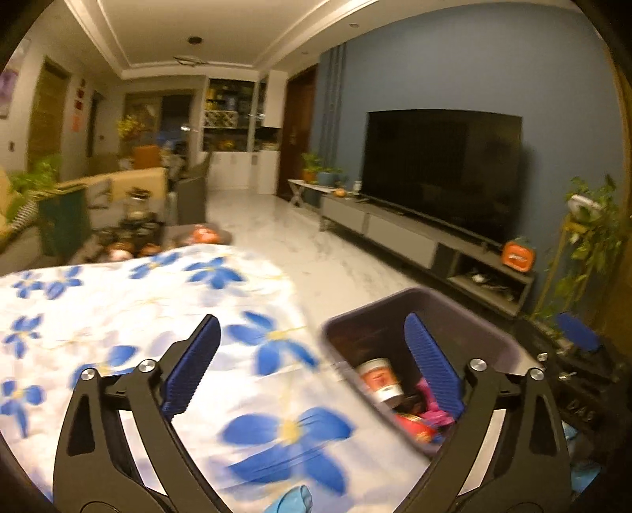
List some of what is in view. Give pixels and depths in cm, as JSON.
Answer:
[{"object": "bin", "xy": [427, 300], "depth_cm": 37.2}, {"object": "cup", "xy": [380, 380], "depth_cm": 33.5}]

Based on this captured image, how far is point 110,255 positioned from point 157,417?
72.0 centimetres

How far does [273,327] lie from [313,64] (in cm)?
396.6

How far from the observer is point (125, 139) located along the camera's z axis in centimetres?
236.2

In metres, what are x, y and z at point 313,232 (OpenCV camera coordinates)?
(-0.001, -0.200, 2.425)

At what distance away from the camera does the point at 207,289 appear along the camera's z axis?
0.294 metres

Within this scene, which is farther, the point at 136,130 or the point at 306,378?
the point at 136,130

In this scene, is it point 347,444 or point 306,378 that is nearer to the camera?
point 347,444

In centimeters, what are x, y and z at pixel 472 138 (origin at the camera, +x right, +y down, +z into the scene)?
(101.9, -72.9, 117.5)

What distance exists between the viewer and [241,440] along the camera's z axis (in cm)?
12.7

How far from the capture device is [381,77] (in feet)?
6.123

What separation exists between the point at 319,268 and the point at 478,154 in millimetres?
1336

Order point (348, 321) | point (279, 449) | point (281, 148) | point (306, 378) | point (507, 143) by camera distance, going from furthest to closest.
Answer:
point (281, 148), point (507, 143), point (348, 321), point (306, 378), point (279, 449)

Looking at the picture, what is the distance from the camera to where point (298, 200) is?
10.885 ft

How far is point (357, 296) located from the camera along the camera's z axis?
1.360 metres

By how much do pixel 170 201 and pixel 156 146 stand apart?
1224 mm

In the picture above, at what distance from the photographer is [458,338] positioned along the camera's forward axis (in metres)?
0.323

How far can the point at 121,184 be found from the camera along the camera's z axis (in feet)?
4.733
